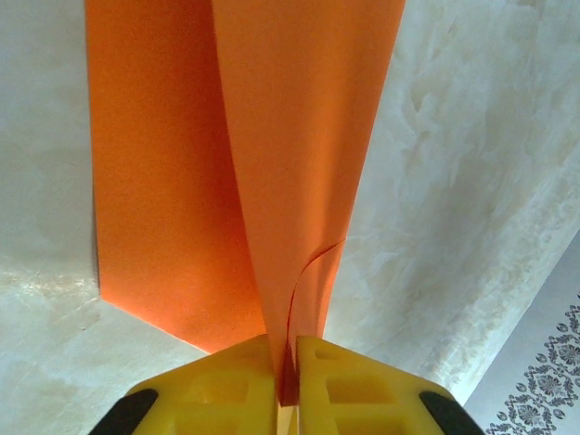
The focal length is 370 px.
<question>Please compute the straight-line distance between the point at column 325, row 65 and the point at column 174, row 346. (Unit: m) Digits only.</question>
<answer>0.105</answer>
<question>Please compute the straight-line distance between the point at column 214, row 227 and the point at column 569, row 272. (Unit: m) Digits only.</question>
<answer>0.657</answer>
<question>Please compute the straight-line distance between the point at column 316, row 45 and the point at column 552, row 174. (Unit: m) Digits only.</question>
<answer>0.316</answer>
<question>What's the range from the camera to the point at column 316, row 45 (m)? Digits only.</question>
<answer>0.105</answer>
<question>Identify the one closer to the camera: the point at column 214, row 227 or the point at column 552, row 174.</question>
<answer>point at column 214, row 227</answer>
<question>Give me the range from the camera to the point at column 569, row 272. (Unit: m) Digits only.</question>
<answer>0.573</answer>
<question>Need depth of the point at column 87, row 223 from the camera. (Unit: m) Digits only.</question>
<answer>0.090</answer>
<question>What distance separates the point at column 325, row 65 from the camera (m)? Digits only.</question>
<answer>0.110</answer>
